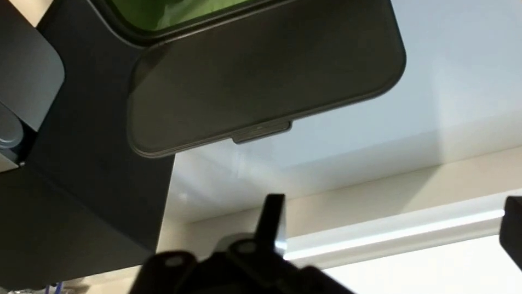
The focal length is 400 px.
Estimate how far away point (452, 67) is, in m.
0.686
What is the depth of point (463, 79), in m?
0.707
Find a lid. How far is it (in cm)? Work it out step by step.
Location: (307, 57)
Opposite edges: (129, 118), (397, 28)
Span in the image = sqrt((397 - 129)^2 + (118 - 28)^2) = 283 px
Physical span ≈ 23.0 cm
Depth = focal length * physical span / span in the image = 400 * 23.0 / 283 = 32.5 cm
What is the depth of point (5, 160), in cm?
31.2
